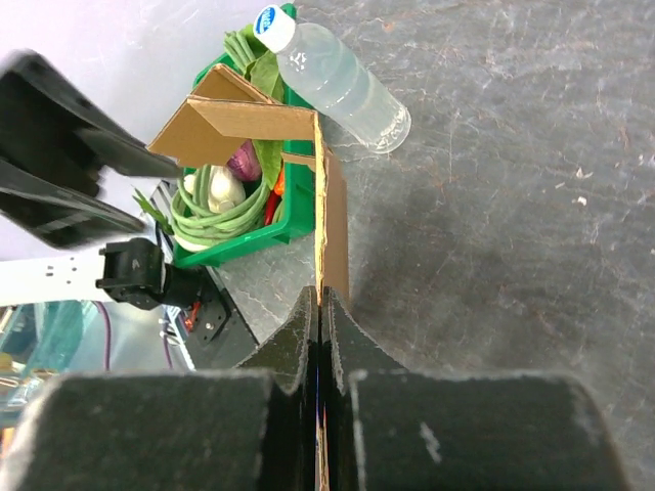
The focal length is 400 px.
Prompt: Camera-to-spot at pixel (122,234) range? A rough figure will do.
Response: 28 centimeters

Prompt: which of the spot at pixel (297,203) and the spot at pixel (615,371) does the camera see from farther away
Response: the spot at pixel (297,203)

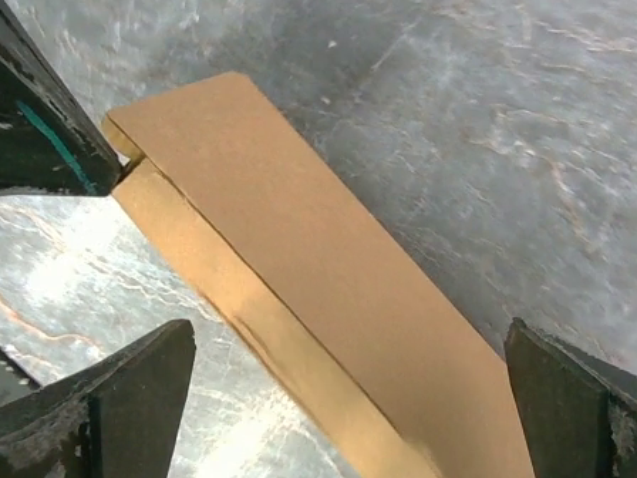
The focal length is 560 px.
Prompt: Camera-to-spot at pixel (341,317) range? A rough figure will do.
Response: 16 centimeters

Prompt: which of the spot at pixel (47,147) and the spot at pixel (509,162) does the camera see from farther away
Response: the spot at pixel (509,162)

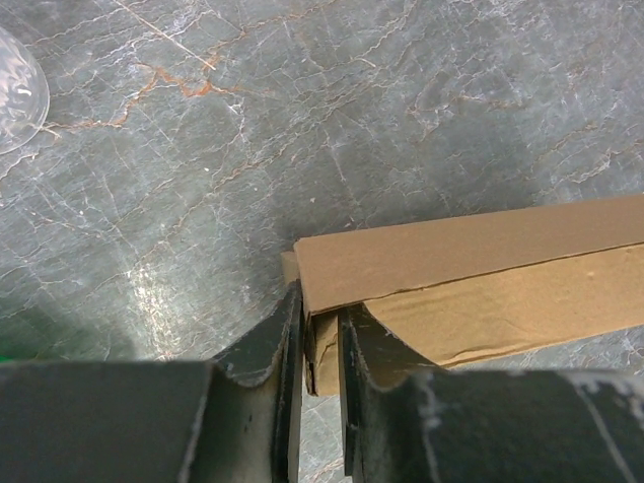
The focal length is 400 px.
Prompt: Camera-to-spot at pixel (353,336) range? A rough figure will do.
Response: 10 centimeters

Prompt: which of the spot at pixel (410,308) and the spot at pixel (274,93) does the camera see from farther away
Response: the spot at pixel (274,93)

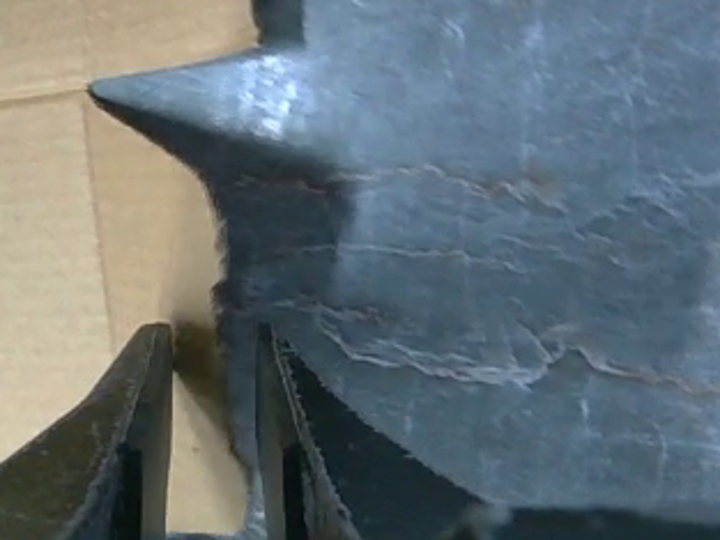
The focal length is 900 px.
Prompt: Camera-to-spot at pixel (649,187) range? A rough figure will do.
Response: 14 centimeters

